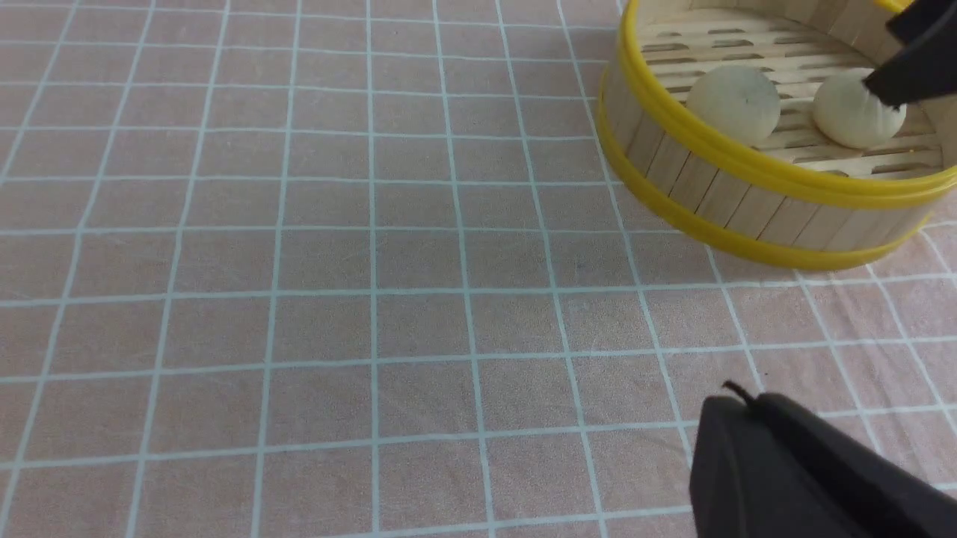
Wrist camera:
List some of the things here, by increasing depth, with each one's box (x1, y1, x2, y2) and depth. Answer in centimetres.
1. yellow rimmed round basket: [598, 0, 957, 270]; 34.6 cm
2. white egg: [686, 65, 781, 146]; 37.4 cm
3. white egg: [813, 68, 906, 149]; 39.9 cm

